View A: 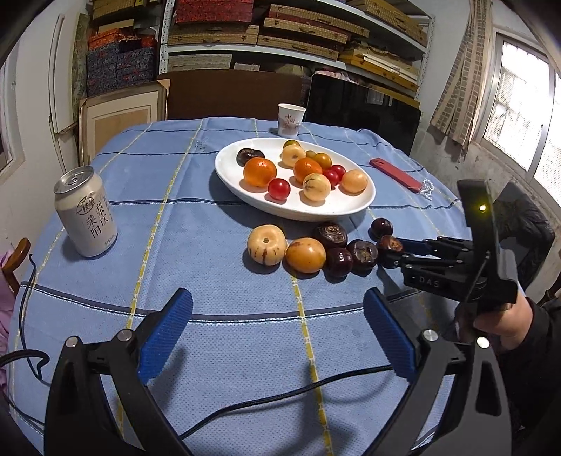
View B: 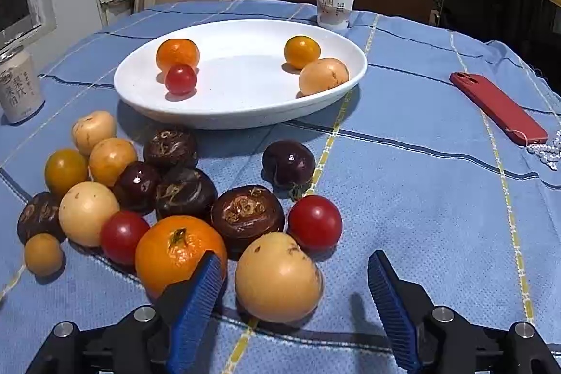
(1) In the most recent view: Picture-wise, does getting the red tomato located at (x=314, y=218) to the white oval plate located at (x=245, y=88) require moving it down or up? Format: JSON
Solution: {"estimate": "up"}
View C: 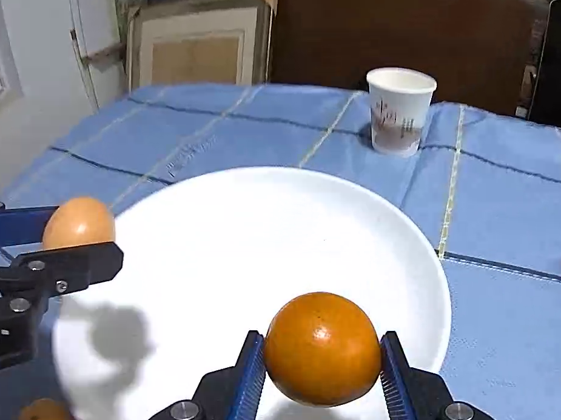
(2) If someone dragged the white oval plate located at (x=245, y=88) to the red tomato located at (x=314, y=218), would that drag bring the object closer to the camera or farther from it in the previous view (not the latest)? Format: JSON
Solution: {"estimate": "closer"}
